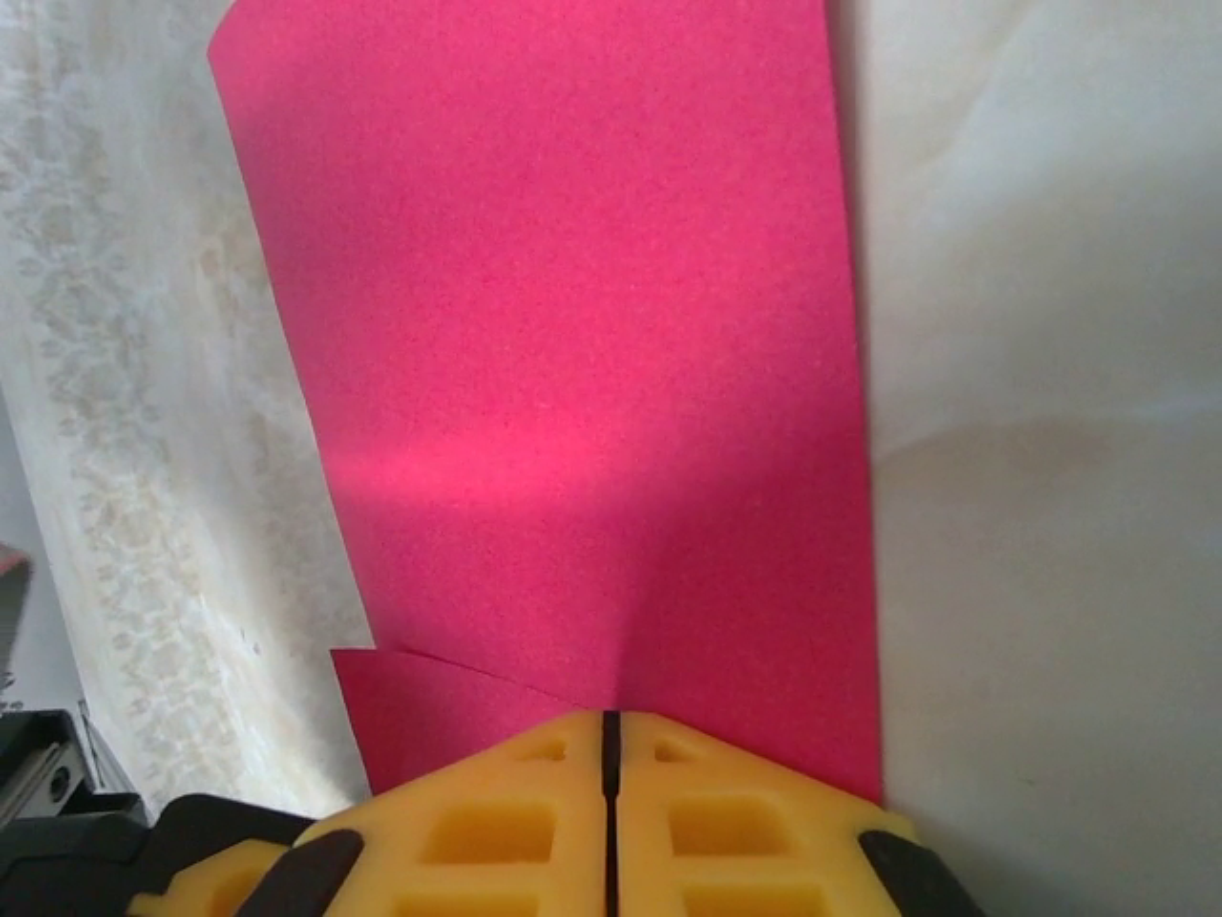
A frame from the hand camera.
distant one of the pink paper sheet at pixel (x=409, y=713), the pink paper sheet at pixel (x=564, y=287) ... pink paper sheet at pixel (x=409, y=713)
